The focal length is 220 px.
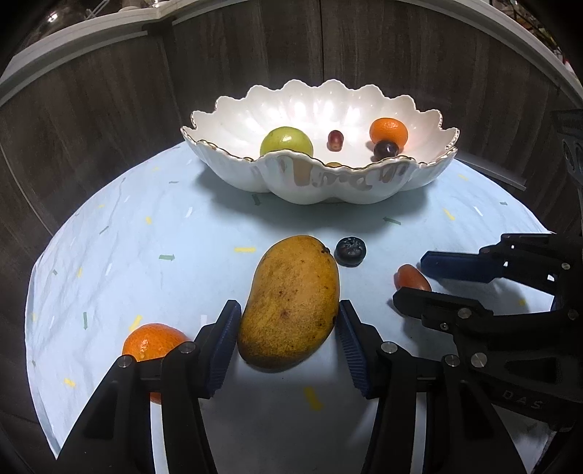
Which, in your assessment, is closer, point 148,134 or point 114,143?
point 114,143

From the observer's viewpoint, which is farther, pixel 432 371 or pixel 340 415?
pixel 340 415

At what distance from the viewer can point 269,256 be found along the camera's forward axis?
0.391ft

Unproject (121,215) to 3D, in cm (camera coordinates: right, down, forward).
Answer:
(-19.2, -3.6, 20.3)

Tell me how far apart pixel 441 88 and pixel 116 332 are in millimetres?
591

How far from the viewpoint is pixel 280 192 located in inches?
5.75

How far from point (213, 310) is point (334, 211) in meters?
0.121

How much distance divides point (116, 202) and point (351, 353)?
302 mm

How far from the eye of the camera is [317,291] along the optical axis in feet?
0.342

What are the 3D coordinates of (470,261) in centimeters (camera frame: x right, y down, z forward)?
(11.2, 0.9, 10.4)

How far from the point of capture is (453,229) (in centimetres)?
15.9

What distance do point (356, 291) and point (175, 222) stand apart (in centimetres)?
16.4

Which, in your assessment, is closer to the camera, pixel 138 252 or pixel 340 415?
pixel 340 415

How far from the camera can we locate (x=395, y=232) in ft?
0.536

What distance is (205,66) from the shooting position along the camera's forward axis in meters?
0.365

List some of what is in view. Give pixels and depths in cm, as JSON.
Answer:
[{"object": "dark berry", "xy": [350, 251], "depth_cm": 14.4}, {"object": "mango", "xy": [289, 302], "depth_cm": 10.1}, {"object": "orange", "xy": [153, 345], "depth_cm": 8.5}, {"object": "pale blue tablecloth", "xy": [145, 233], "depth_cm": 18.0}, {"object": "scalloped white bowl", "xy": [364, 190], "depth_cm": 13.2}]

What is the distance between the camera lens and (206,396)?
0.062 metres

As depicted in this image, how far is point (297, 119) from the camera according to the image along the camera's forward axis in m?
0.290
